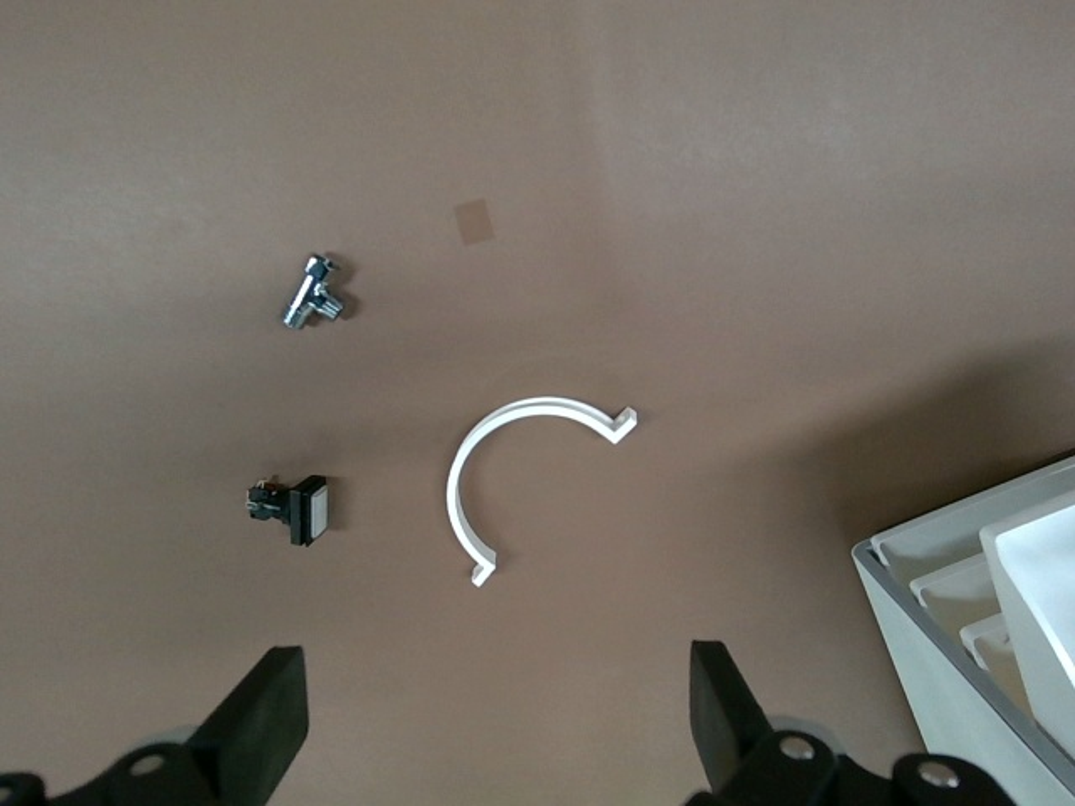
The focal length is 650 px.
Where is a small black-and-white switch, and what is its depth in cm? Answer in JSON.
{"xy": [289, 509], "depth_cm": 52.3}
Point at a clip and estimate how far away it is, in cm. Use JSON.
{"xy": [459, 477], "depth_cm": 54.6}
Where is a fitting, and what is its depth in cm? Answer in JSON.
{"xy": [314, 291], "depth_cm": 48.2}
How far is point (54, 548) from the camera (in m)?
0.561
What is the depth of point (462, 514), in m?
0.552
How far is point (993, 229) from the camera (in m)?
0.489
